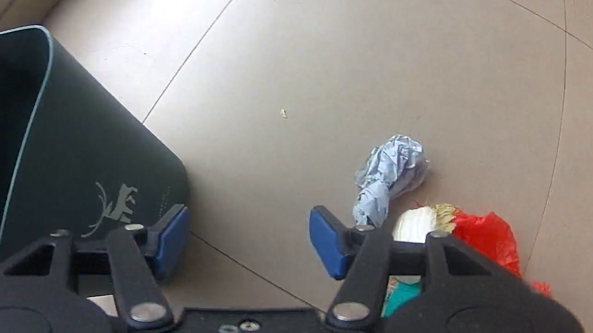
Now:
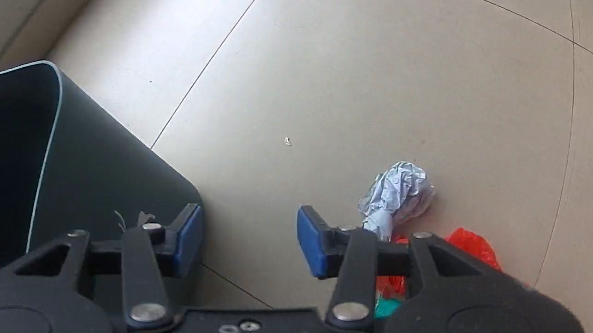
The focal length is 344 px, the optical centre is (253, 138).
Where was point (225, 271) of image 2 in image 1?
[219, 245]
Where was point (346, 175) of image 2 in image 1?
[343, 148]
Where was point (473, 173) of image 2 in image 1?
[467, 150]
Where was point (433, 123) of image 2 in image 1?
[428, 100]
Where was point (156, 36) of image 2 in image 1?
[150, 9]
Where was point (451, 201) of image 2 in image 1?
[446, 177]
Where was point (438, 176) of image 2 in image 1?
[433, 150]
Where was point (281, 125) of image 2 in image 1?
[277, 97]
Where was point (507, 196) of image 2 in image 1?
[501, 174]
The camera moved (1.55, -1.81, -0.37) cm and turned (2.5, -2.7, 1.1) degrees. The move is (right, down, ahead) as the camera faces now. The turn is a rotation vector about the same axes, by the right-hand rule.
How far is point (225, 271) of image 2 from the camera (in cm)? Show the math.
In image 1: (219, 245)
Lens distortion: too large to triangulate
Estimated depth: about 41.6 cm
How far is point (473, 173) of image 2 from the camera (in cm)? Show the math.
In image 1: (467, 150)
Lens distortion: too large to triangulate
Estimated depth: about 37.9 cm
